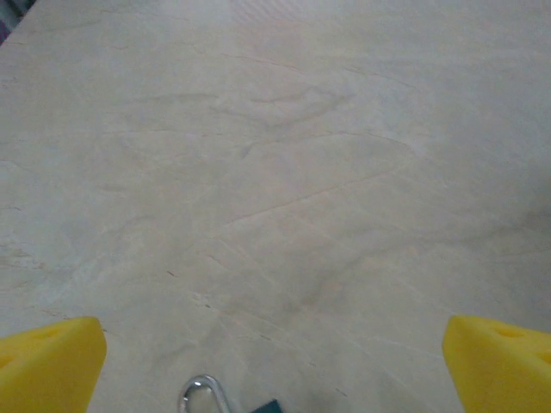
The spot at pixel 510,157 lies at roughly 19 cm from the camera.
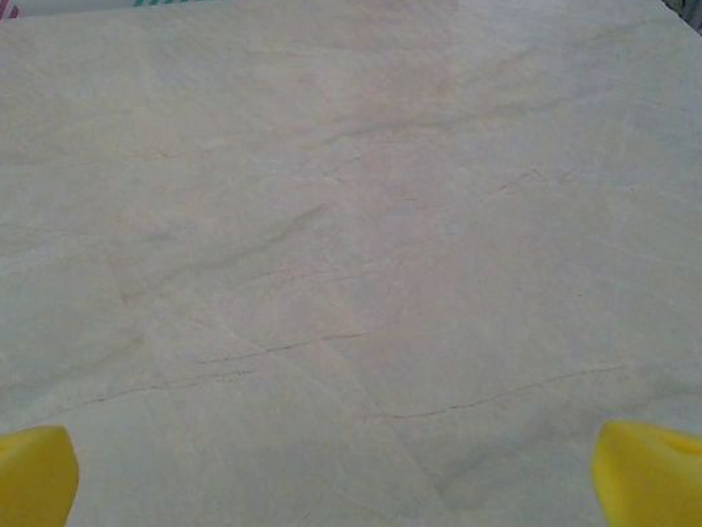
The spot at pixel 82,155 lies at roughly 27 cm from the camera.
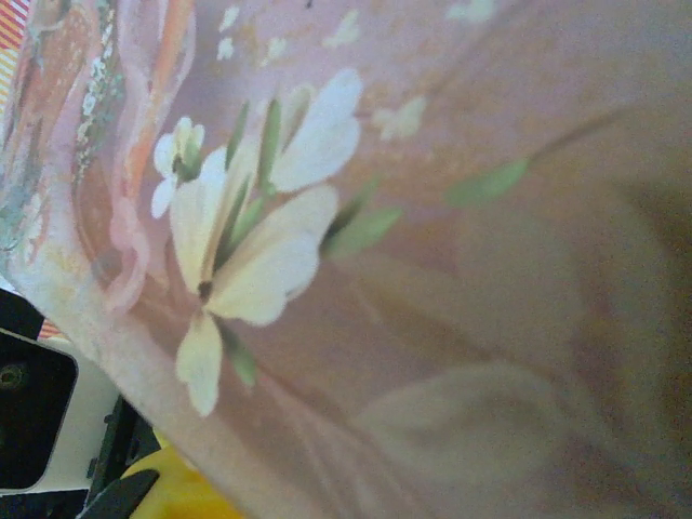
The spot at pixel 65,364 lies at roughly 14 cm from the camera.
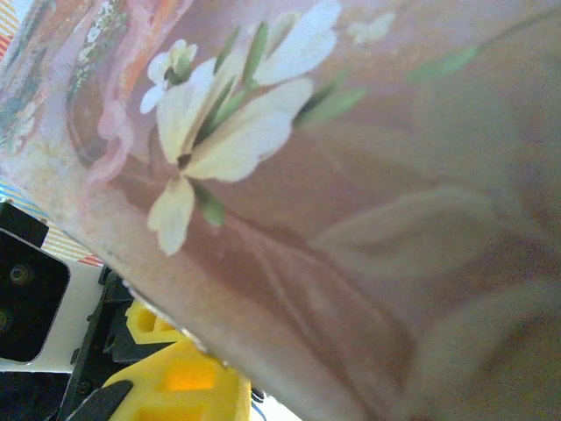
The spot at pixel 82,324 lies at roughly 16 cm from the camera.
